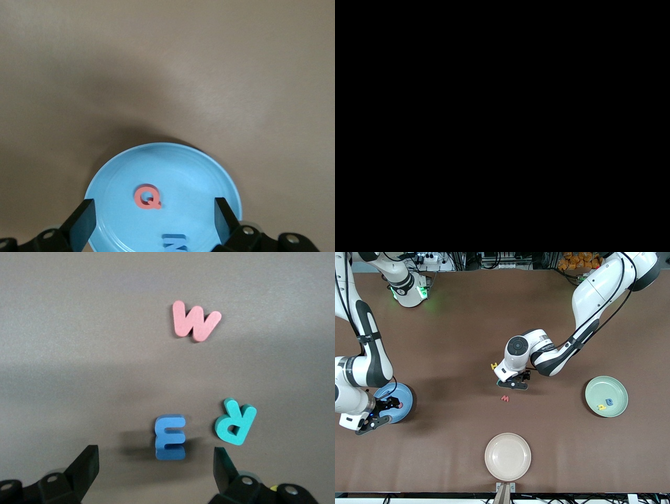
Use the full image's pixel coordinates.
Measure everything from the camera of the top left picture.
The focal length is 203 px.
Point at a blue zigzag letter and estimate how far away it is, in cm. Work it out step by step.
Position in the image: (175, 243)
Opposite edges: (163, 243), (187, 243)
Size in pixels = 187 - 163 = 24 px
Real size ~ 3.2 cm
Distance from the camera = focal length * real size / size in pixels = 203 * 3.2 / 24 = 27.1 cm
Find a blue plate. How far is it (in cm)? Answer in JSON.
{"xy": [173, 168], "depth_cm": 25.8}
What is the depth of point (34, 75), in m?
0.242
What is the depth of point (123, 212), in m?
0.267
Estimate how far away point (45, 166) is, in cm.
26.1
